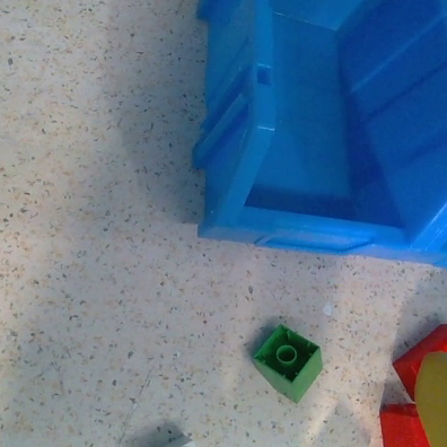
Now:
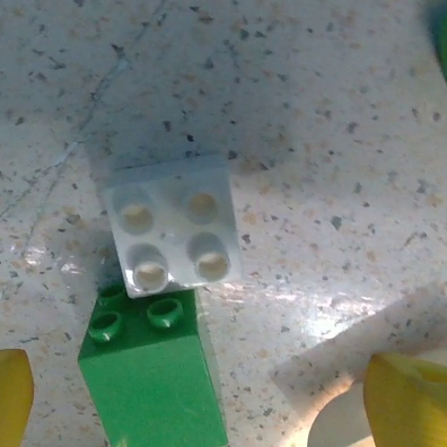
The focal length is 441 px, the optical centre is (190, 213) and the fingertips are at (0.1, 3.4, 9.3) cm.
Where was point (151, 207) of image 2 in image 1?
out of view
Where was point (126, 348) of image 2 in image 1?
out of view
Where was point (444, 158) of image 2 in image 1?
[277, 409]
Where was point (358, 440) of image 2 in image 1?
out of view
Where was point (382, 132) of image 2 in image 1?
[248, 405]
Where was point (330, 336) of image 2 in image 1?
out of view
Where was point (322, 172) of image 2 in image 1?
[230, 431]
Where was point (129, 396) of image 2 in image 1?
out of view
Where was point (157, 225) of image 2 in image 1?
out of view
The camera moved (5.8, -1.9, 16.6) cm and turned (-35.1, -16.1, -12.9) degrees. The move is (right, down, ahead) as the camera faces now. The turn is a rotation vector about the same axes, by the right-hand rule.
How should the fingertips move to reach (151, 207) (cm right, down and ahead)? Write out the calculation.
Same point in image 1: out of view, so can't triangulate
Estimated depth ≈ 10.7 cm
Right of the camera = (x - centre x) · depth / focal length = (151 - 190) · 10.7 / 441 = -0.9 cm
Down from the camera = (y - centre y) · depth / focal length = (207 - 213) · 10.7 / 441 = -0.1 cm
From the fingertips = (right, down, depth) - fingertips = (-0.9, -0.1, 10.7) - (0.1, 3.4, 9.3) = (-1.0, -3.5, 1.4) cm
Between the fingers? no
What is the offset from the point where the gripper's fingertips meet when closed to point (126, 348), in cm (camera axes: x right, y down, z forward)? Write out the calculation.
Same point in image 1: out of view, so can't triangulate
Estimated depth ≈ 10.9 cm
Right of the camera = (x - centre x) · depth / focal length = (126 - 190) · 10.9 / 441 = -1.6 cm
Down from the camera = (y - centre y) · depth / focal length = (348 - 213) · 10.9 / 441 = 3.3 cm
From the fingertips = (right, down, depth) - fingertips = (-1.6, 3.3, 10.9) - (0.1, 3.4, 9.3) = (-1.7, -0.1, 1.6) cm
Between the fingers? maybe
